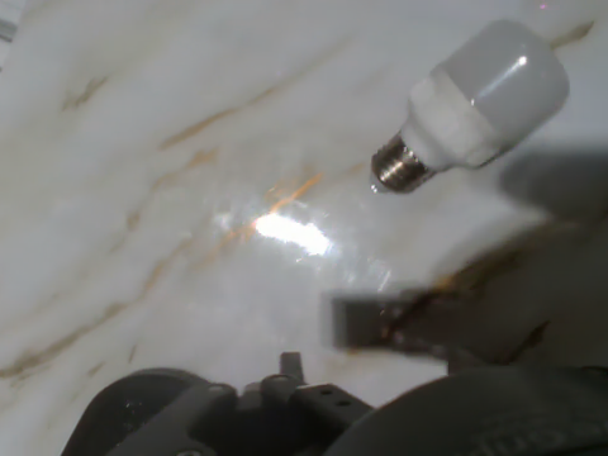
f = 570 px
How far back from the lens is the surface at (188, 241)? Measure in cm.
around 31.6 centimeters
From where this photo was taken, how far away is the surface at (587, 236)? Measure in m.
around 0.289 meters
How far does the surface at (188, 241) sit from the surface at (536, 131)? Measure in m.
around 0.189 meters
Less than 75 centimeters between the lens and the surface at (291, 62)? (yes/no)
yes
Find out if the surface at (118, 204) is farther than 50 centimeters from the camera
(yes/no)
no
